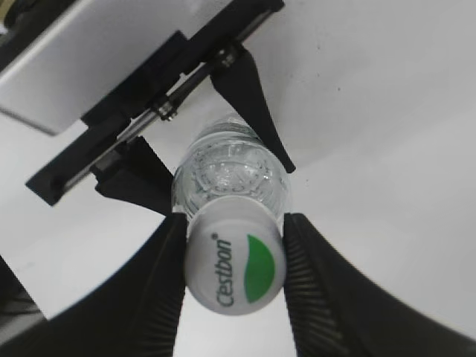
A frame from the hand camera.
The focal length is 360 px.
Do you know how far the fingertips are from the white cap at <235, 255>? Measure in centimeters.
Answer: ~1.9 centimeters
